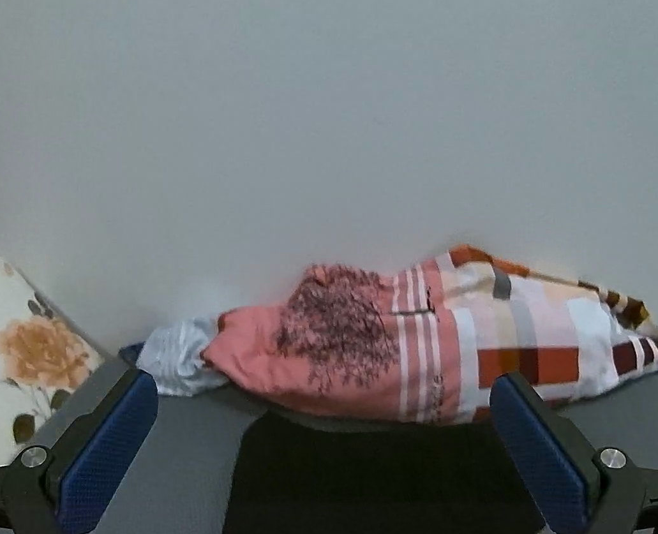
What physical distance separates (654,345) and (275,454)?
0.637 meters

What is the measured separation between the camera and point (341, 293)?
547 mm

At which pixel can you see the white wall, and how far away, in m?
(353, 49), 0.484 m

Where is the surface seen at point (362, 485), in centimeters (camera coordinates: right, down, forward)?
(3.6, 23.1, 36.8)

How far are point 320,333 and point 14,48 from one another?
0.742m

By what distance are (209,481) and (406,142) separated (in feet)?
1.660

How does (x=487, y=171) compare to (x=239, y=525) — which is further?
(x=487, y=171)

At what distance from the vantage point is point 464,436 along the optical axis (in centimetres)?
43.3

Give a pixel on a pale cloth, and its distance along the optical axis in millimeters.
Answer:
[181, 358], 524 millimeters

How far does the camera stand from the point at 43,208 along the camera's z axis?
571 millimetres

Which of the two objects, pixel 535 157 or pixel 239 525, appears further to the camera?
pixel 535 157

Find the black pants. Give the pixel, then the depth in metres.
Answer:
(373, 515), 0.327 metres

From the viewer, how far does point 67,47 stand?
0.466 m

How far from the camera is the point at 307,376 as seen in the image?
473mm

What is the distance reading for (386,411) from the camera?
0.459 meters

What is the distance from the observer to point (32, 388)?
0.450m

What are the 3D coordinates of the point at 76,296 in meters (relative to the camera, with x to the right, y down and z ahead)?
(-0.479, 0.060, 0.635)

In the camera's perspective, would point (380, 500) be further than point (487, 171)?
No

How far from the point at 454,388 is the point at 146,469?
0.381 metres

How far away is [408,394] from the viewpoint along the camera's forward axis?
1.472 ft
